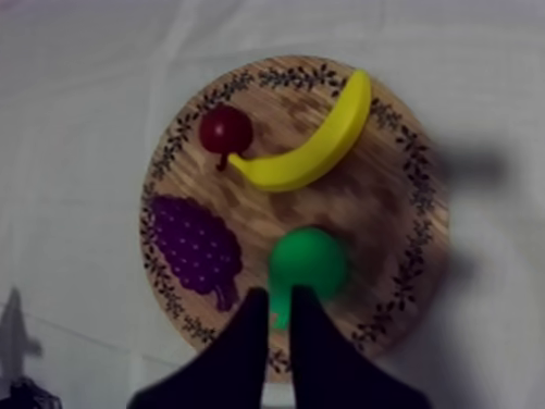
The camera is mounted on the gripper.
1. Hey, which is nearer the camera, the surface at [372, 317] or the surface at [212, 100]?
The closer one is the surface at [372, 317].
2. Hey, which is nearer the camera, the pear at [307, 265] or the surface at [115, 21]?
The closer one is the pear at [307, 265].
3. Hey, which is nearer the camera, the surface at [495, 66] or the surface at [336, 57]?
The closer one is the surface at [495, 66].
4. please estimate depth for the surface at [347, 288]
I'd estimate 13.9in.
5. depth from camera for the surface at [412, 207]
I'd estimate 13.1in.
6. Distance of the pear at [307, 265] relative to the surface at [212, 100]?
They're about 7.8in apart.
